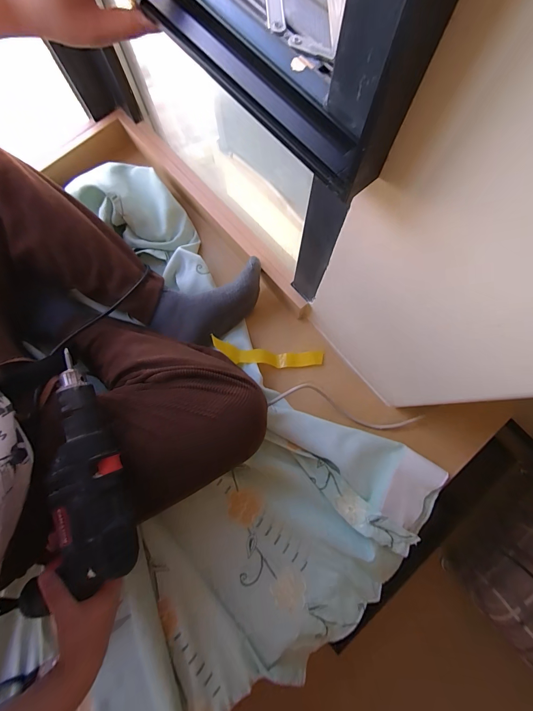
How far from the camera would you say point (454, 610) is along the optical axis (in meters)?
1.037

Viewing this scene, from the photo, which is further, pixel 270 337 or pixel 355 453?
pixel 270 337

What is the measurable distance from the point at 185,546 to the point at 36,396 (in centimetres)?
33.5

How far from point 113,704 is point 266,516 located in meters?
0.390

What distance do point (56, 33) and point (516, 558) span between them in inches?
60.13

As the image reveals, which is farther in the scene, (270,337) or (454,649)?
(454,649)

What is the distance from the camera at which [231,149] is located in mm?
1722

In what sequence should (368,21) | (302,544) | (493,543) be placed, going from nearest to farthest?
(368,21)
(302,544)
(493,543)

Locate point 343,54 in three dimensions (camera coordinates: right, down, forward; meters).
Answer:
(0.051, -0.199, 0.199)

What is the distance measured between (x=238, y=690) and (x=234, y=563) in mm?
191

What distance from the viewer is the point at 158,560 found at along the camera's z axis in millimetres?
528

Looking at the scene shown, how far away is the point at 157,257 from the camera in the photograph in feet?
1.982

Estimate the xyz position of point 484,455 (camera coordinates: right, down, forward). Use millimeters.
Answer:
(948, 436, 1314)

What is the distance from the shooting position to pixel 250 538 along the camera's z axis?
0.530 metres

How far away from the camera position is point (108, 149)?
653 mm

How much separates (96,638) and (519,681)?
99.4 cm

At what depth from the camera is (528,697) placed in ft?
2.208

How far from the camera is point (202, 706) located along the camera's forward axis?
50.2cm

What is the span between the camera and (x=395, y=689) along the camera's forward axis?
0.660 metres

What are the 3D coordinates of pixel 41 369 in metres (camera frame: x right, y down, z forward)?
(-0.330, 0.020, 0.442)

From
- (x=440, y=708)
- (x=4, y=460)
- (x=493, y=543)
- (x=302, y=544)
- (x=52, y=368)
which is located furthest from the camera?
(x=493, y=543)

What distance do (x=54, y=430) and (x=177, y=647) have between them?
0.424 metres

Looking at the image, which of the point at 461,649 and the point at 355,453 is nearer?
the point at 355,453
